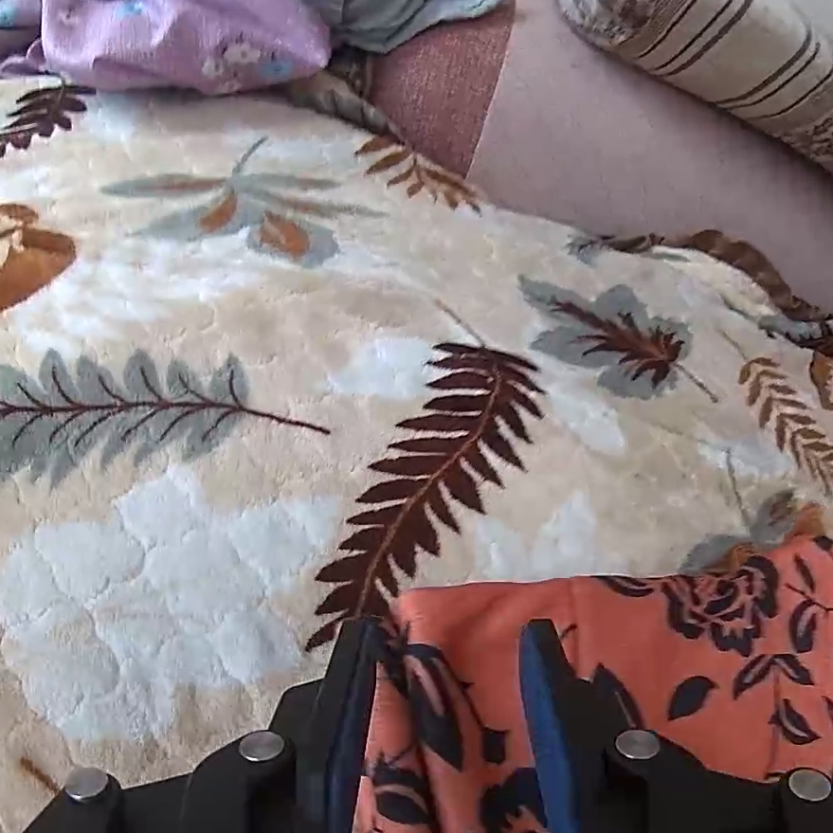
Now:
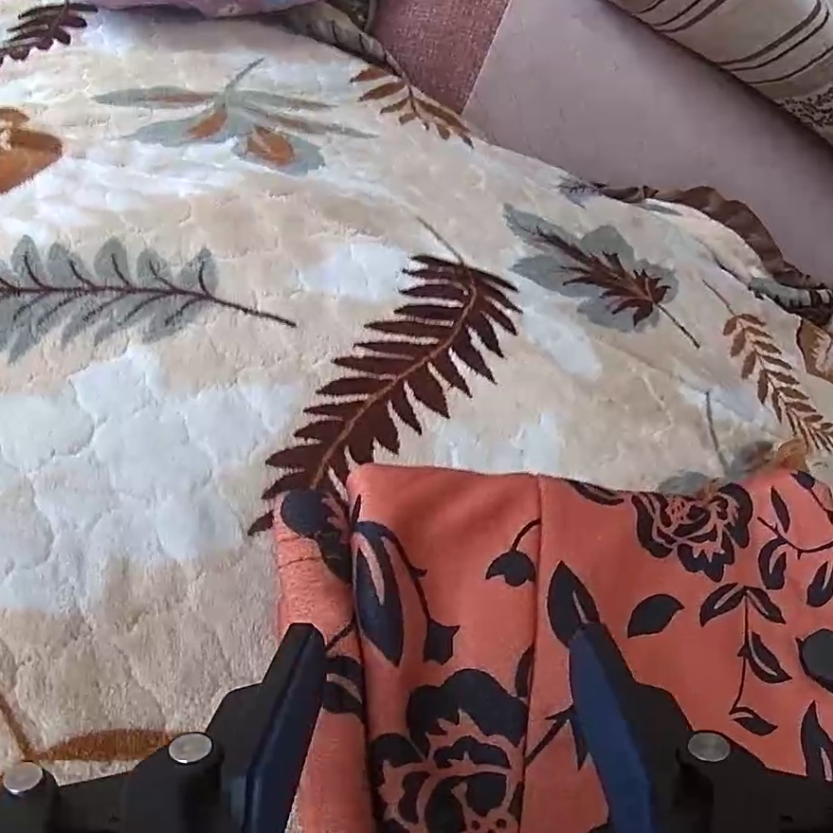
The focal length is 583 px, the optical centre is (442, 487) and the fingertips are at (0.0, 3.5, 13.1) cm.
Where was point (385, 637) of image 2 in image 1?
[445, 746]
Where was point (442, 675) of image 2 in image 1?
[501, 775]
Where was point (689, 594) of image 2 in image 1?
[721, 672]
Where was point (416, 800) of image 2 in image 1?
out of view
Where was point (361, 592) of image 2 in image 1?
[418, 708]
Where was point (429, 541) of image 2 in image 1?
[475, 655]
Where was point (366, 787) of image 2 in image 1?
out of view
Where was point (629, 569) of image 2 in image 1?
[664, 657]
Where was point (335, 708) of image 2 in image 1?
[406, 820]
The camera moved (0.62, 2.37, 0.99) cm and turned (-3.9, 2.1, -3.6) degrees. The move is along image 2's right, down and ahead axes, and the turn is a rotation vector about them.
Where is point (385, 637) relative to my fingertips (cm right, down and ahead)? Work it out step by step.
Match in image 1: (445, 746)
Lens distortion: too large to triangulate
Depth by eye ≈ 13.0 cm
Right of the camera = (x − centre x) × depth / focal length = (385 − 442) × 13.0 / 583 = -1.3 cm
Down from the camera = (y − centre y) × depth / focal length = (637 − 487) × 13.0 / 583 = 3.3 cm
Offset = (right, down, depth) − fingertips = (-1.3, 3.3, 13.0) − (0.0, 3.5, 13.1) = (-1.3, -0.2, -0.1) cm
Between the fingers? yes
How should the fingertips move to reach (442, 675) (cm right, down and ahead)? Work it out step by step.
Match in image 1: (501, 775)
Lens distortion: too large to triangulate
Depth by eye ≈ 13.3 cm
Right of the camera = (x − centre x) × depth / focal length = (442 − 442) × 13.3 / 583 = 0.0 cm
Down from the camera = (y − centre y) × depth / focal length = (675 − 487) × 13.3 / 583 = 4.3 cm
Offset = (right, down, depth) − fingertips = (0.0, 4.3, 13.3) − (0.0, 3.5, 13.1) = (0.0, 0.8, 0.2) cm
Between the fingers? maybe
